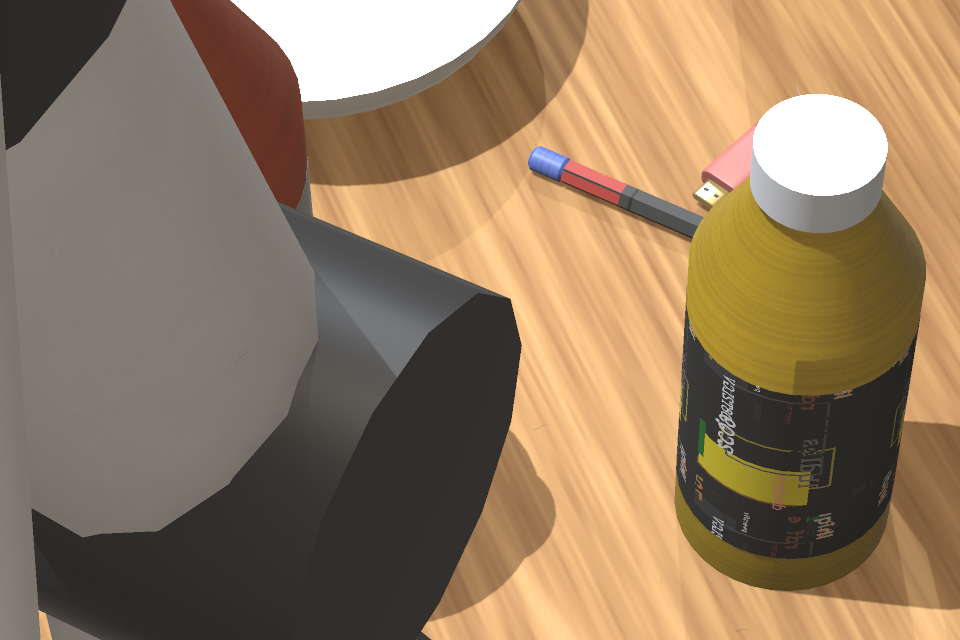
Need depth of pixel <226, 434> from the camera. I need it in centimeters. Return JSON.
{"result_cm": 52.9}

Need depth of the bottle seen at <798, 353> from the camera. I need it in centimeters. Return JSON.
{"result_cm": 70.4}

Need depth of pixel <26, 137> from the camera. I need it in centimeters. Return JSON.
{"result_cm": 42.0}

